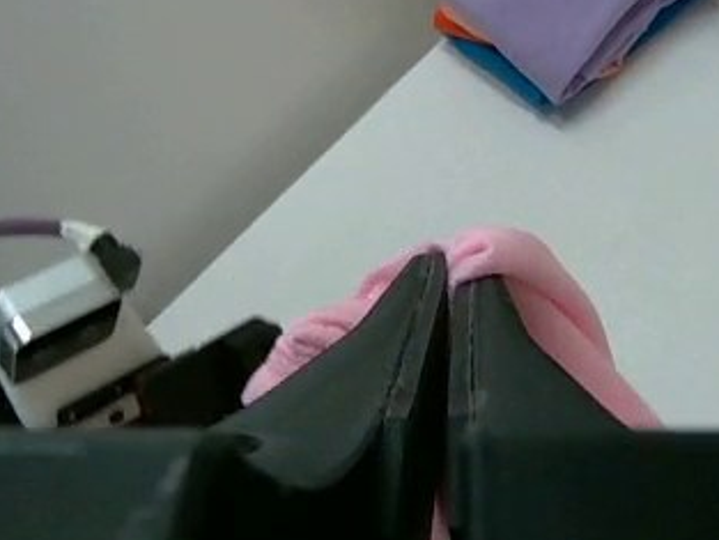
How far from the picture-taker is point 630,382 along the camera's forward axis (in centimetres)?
64.1

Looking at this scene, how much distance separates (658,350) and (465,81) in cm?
40.9

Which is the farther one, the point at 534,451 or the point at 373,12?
the point at 373,12

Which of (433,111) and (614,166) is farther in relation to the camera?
(433,111)

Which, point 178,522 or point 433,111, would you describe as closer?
point 178,522

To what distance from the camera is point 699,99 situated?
75.2 cm

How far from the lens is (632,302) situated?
0.677 meters

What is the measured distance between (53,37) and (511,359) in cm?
81.4

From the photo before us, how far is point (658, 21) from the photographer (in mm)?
833

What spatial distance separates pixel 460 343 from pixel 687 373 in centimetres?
55.8

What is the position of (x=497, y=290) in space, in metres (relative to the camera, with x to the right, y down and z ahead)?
(0.019, 0.003, 0.125)

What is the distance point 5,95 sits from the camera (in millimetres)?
835

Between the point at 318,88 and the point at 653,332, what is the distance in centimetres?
49.6

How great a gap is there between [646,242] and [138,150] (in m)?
0.509

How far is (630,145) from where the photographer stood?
0.767m

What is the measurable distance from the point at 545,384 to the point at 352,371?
0.067ft

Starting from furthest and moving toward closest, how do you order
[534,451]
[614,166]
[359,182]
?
1. [359,182]
2. [614,166]
3. [534,451]

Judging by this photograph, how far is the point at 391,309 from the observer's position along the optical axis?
118 millimetres

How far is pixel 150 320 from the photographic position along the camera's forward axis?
3.331 feet

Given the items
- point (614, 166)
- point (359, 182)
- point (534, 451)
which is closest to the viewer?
point (534, 451)

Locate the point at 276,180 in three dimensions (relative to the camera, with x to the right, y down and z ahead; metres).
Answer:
(-0.090, -0.102, 1.025)

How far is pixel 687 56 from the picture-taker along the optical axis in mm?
787

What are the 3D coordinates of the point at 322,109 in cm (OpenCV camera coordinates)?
(-3.9, -18.0, 100.9)
